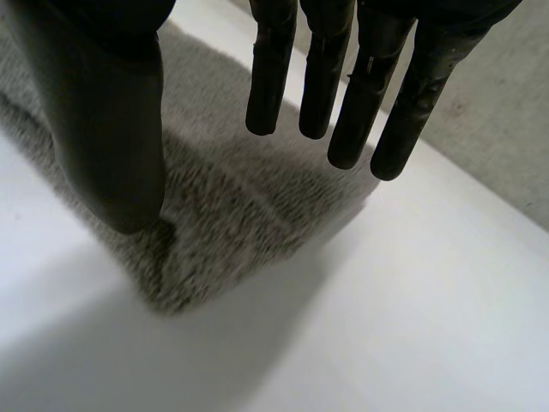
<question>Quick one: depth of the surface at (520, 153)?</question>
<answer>around 54 cm</answer>
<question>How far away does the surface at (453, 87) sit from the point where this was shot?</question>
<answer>around 56 cm</answer>
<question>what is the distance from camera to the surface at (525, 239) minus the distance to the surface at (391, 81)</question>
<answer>around -14 cm</answer>
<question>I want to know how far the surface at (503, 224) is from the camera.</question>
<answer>around 47 cm</answer>
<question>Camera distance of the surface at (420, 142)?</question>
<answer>around 59 cm</answer>
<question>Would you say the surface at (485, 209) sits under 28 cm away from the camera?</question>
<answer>no</answer>
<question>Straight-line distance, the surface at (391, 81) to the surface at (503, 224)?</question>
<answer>around 30 cm</answer>
